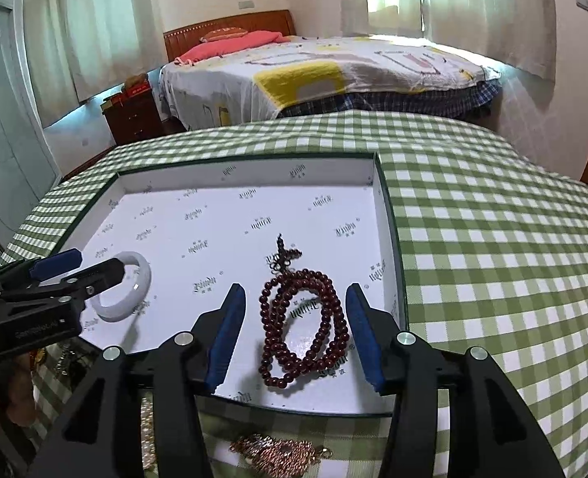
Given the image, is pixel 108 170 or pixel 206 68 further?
pixel 206 68

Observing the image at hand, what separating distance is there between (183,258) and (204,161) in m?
0.113

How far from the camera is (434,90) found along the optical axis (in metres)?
0.687

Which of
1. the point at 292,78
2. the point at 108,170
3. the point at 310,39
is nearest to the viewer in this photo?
the point at 108,170

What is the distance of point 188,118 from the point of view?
112.5 centimetres

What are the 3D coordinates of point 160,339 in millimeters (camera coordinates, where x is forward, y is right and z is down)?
(152, -94, 72)

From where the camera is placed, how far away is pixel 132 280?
19.1 cm

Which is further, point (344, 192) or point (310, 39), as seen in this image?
point (310, 39)

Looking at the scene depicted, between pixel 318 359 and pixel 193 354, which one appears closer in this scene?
pixel 193 354

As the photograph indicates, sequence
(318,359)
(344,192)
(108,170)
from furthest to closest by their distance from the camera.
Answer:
(108,170), (344,192), (318,359)

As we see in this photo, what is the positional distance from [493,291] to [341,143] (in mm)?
237

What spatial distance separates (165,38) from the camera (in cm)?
152.1

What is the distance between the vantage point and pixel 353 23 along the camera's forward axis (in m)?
1.405

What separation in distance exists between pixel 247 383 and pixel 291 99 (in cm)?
52.4

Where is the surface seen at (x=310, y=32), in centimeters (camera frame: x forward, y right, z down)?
(193.8, 16.2, -208.3)

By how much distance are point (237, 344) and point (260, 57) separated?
3.066 ft

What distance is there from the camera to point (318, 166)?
9.34 inches

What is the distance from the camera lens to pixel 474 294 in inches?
5.80

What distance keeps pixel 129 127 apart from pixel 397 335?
7.497ft

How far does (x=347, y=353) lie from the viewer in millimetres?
136

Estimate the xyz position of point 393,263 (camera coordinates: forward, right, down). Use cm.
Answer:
(14.5, 6.0, 1.5)

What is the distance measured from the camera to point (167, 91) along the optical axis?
1493 mm

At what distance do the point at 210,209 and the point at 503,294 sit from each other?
27.5cm
